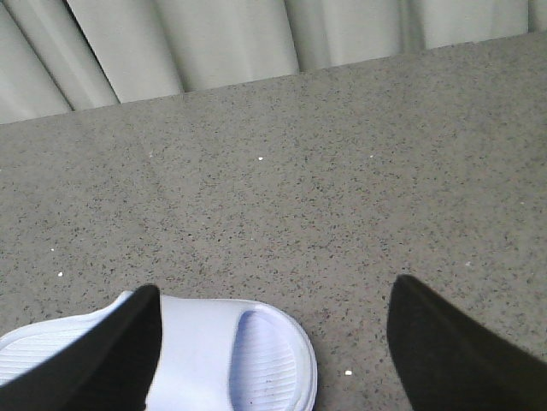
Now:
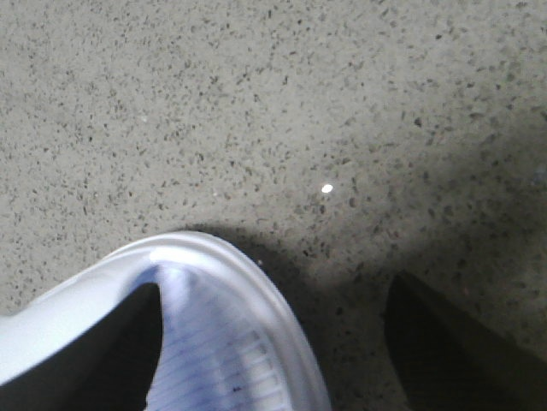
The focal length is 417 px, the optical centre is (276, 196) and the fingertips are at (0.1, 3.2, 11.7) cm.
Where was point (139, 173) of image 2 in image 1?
[240, 266]
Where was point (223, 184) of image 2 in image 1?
[283, 288]
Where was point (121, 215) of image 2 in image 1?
[221, 281]
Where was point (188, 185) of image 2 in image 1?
[264, 281]
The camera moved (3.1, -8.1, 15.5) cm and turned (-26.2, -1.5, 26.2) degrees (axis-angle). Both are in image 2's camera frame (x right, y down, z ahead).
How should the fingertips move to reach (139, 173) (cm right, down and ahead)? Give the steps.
Same point in image 1: (240, 266)
Lens distortion: small
Corrected for the turn = (240, 266) rotated by (26.2, 1.5, -26.2) degrees = (241, 85)
Parallax in x = 241 − 139 = 102 px
Pixels from centre = 241 − 276 = -35 px
Depth = (focal length × move right − pixels from centre × move ahead) ÷ parallax = (417 × 3.1 − (-35) × 15.5) ÷ 102 = (1292.7 − (-542.5)) ÷ 102 = 1835.2 ÷ 102 = 18.0 cm
Right of the camera = (x − centre x) × depth ÷ focal length = (139 − 276) × 18.0 ÷ 417 = -5.9 cm
Down from the camera = (y − centre y) × depth ÷ focal length = (173 − 196) × 18.0 ÷ 417 = -1.0 cm
Offset = (right, down, depth) − fingertips = (-5.9, -1.0, 18.0) − (0.1, 3.2, 11.7) = (-6.0, -4.2, 6.3) cm
Is that point where the fingertips would close? no
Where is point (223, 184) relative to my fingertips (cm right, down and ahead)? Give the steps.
Same point in image 1: (283, 288)
Lens distortion: small
Corrected for the turn = (283, 288) rotated by (26.2, 1.5, -26.2) degrees = (290, 85)
Parallax in y = 85 − 184 = -99 px
Pixels from centre = 85 − 196 = -111 px
Depth = (focal length × move down − pixels from centre × move ahead) ÷ parallax = (417 × (-8.1) − (-111) × 15.5) ÷ (-99) = (-3377.7 − (-1720.5)) ÷ (-99) = -1657.2 ÷ (-99) = 16.7 cm
Right of the camera = (x − centre x) × depth ÷ focal length = (223 − 276) × 16.7 ÷ 417 = -2.1 cm
Down from the camera = (y − centre y) × depth ÷ focal length = (184 − 196) × 16.7 ÷ 417 = -0.5 cm
Offset = (right, down, depth) − fingertips = (-2.1, -0.5, 16.7) − (0.1, 3.2, 11.7) = (-2.2, -3.7, 5.0) cm
Is that point where the fingertips would close? no
